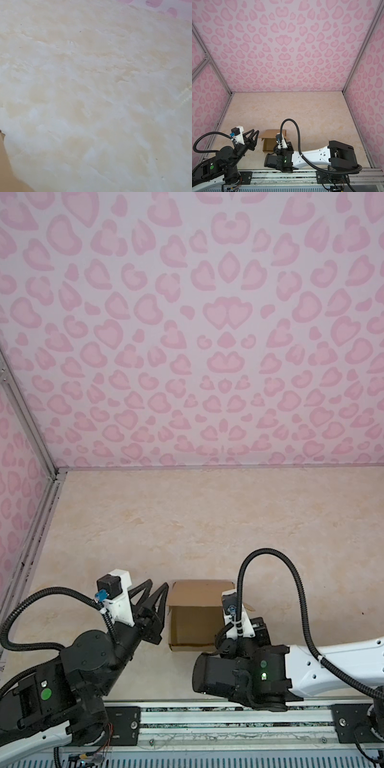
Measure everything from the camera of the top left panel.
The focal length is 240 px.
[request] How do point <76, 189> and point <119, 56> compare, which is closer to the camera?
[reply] Should be point <76, 189>.
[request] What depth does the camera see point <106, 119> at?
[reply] It's 0.368 meters away.
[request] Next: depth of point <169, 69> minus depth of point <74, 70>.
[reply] Point <169, 69> is farther by 0.130 meters.
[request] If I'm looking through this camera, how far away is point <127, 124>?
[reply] Depth: 0.381 meters.
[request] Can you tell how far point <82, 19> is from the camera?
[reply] 0.518 meters from the camera.
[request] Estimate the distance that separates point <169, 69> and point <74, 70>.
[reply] I'd say 0.205 meters.
